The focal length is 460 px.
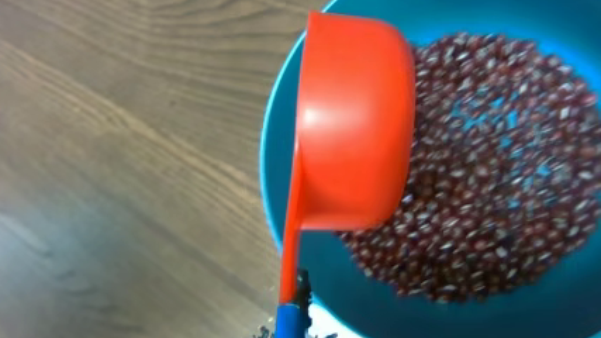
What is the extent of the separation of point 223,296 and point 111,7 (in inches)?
10.90

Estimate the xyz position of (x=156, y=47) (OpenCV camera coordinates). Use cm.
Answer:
(-12.1, -10.2, 39.3)

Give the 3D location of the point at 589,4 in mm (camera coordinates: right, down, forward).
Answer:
(110, -62, 175)

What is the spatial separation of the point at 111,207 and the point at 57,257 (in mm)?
92

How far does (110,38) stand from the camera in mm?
420

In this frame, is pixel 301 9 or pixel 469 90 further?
pixel 301 9

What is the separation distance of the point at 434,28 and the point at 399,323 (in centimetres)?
14.3

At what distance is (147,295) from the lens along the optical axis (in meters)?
0.385

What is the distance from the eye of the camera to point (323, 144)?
0.355ft

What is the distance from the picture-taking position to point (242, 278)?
34.0 cm

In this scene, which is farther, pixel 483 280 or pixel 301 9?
pixel 301 9

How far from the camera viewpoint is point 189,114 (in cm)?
37.2

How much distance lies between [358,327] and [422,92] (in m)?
0.119

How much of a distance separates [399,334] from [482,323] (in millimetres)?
39

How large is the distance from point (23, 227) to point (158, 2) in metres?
0.272

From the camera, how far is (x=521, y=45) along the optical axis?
0.216 meters

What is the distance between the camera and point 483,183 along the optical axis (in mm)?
218

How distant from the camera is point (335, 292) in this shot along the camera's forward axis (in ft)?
0.683

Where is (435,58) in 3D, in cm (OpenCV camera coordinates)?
(6.7, -5.5, 23.0)

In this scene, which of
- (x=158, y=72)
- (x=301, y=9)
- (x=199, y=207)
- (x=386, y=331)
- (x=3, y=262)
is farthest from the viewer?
(x=3, y=262)

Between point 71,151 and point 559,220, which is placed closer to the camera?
point 559,220

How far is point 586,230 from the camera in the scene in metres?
0.198

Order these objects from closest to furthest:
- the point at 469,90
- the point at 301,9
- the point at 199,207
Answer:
1. the point at 469,90
2. the point at 301,9
3. the point at 199,207
